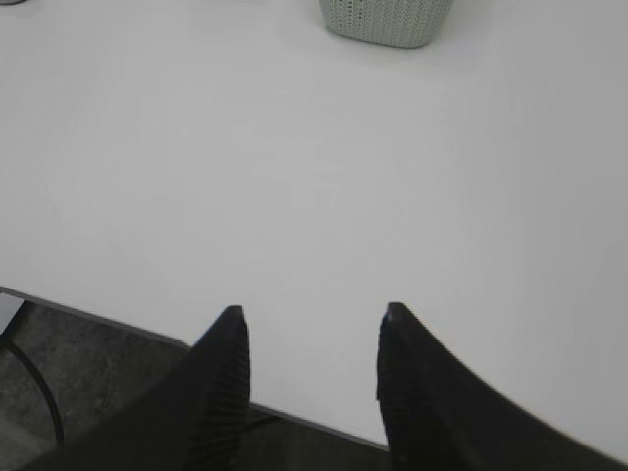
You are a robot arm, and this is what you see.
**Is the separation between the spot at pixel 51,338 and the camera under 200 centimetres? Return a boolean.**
True

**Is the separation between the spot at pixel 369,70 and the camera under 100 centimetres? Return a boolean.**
True

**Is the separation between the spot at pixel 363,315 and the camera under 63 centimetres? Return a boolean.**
True

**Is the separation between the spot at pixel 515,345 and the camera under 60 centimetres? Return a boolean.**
True

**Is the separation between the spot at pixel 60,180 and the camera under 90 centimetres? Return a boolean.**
True

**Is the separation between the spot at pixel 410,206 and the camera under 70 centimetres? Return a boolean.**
True

